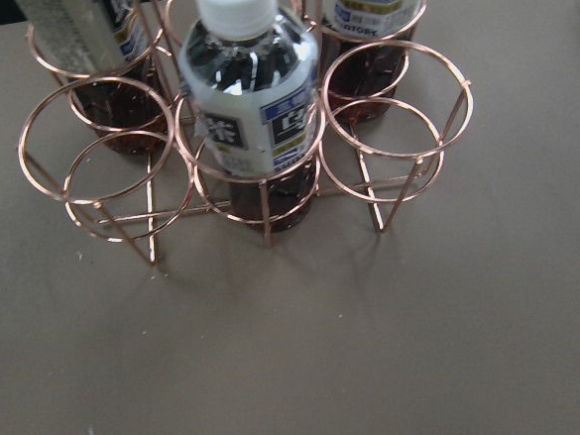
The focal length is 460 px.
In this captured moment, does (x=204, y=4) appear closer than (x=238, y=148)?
Yes

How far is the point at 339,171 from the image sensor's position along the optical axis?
38.2 centimetres

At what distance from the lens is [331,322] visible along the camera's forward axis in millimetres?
332

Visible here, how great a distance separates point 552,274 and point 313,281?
178 millimetres

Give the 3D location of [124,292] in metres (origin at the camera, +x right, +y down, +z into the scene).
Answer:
(-0.123, 0.056, 0.340)

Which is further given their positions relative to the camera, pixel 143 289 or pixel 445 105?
pixel 445 105

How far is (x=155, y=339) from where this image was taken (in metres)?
0.326

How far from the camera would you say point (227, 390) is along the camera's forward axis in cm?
31.3

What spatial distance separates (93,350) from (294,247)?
162mm

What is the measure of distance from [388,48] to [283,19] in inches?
5.84

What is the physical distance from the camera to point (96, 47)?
0.856 ft

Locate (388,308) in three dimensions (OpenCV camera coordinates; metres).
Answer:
(0.071, 0.066, 0.337)

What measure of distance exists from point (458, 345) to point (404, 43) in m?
0.208

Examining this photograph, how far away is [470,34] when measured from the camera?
0.446 meters

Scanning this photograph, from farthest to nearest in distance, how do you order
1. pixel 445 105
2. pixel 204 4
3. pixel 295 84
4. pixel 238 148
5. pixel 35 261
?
pixel 445 105 → pixel 35 261 → pixel 238 148 → pixel 295 84 → pixel 204 4

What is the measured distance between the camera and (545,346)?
1.072ft

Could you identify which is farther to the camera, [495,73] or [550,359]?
[495,73]

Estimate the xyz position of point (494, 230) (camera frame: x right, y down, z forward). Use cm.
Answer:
(15.9, 1.0, 36.3)

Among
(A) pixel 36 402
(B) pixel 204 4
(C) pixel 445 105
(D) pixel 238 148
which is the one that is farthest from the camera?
(C) pixel 445 105

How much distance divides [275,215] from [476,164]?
18.7 cm

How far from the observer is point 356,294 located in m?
0.341

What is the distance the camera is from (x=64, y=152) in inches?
15.34

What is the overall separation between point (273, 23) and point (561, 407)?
30.6 cm
